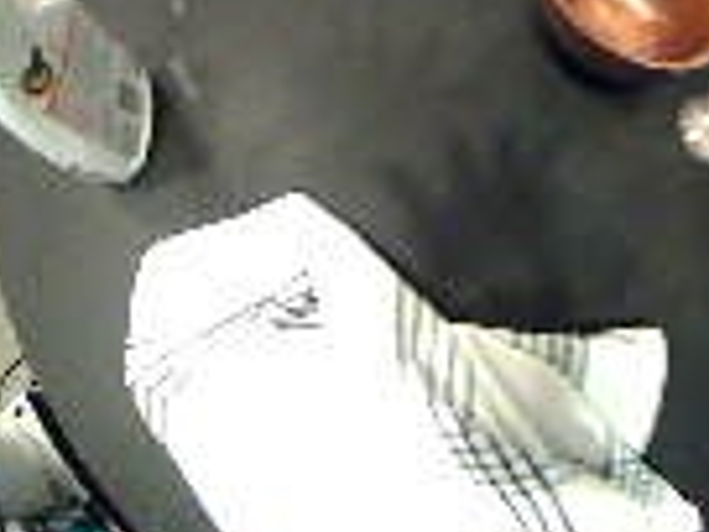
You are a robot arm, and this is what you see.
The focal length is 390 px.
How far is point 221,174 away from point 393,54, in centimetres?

~17.3 cm.

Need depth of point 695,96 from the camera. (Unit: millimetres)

~243 mm.

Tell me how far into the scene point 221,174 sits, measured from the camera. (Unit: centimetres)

~31.7 cm.

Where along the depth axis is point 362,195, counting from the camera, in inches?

~11.8 in.

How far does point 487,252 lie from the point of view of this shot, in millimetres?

~286 mm.

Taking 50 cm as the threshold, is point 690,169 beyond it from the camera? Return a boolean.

False

